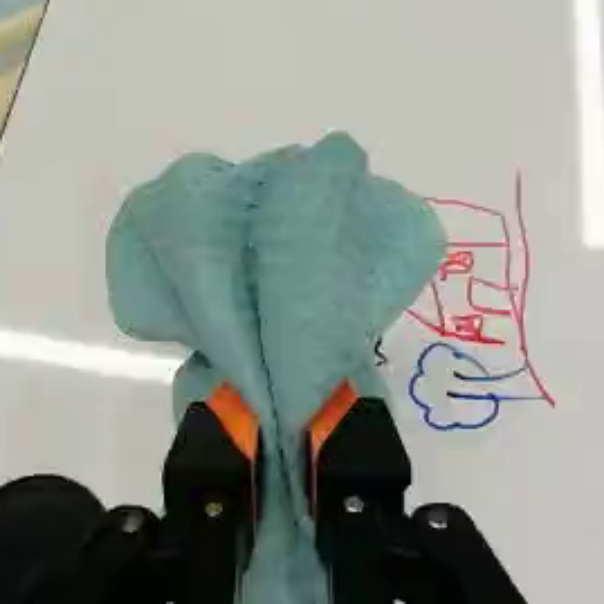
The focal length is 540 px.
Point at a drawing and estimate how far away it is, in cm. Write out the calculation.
Pixel: (474, 369)
Opposite edges: (453, 201), (485, 425)
Apparent size = √((485 - 453)² + (425 - 201)²) = 226 px
Physical size ≈ 14.7 cm
Depth = focal length × physical size / apparent size = 540 × 14.7 / 226 = 35.1 cm
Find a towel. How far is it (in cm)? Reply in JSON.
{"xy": [270, 263], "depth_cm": 17.7}
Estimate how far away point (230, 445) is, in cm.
14.5
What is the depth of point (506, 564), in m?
0.280
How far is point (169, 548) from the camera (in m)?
0.120
